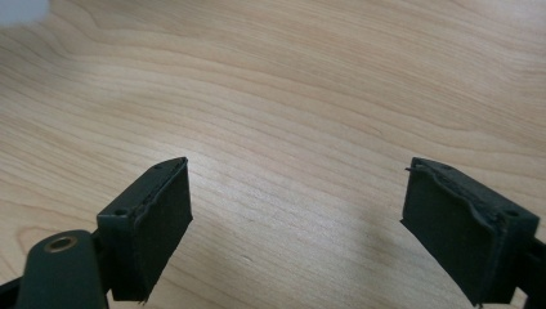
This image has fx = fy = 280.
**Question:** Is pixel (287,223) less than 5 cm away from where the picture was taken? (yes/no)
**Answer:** No.

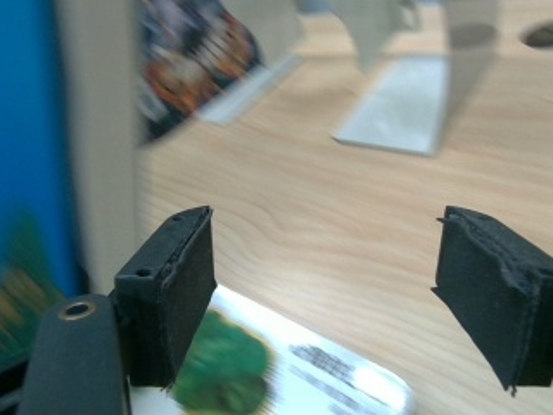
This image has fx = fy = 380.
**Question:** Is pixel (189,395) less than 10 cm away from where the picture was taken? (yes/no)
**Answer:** No.

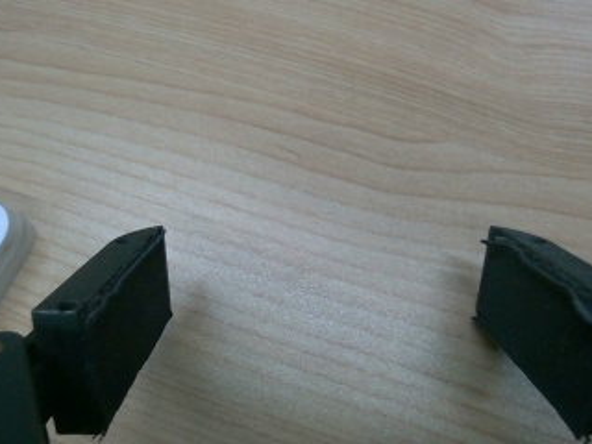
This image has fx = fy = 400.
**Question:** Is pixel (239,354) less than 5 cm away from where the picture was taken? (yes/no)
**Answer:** No.

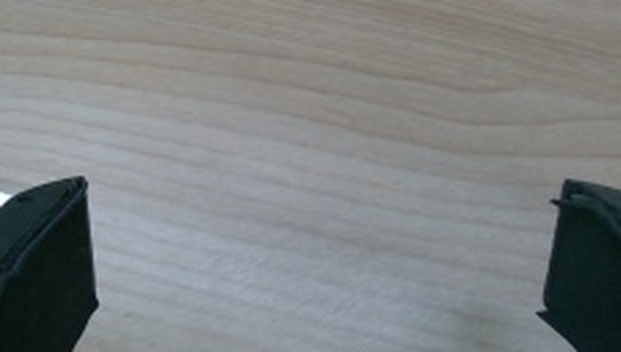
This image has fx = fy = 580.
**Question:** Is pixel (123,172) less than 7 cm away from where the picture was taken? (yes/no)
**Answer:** No.

